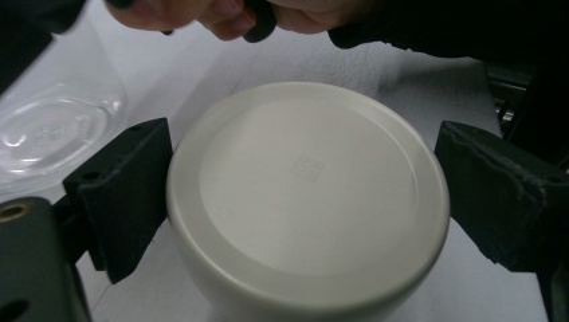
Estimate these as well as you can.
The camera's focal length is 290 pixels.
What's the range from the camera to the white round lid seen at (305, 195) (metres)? Around 0.073 m.
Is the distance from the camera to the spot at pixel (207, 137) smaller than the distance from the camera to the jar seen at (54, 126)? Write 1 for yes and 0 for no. 1
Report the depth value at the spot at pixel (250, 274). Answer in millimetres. Around 60 mm.
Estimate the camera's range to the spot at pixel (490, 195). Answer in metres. Maybe 0.069 m.
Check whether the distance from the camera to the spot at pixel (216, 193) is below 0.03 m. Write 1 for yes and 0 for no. 0
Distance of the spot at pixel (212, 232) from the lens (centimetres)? The camera is 6.6 cm from the spot at pixel (212, 232).
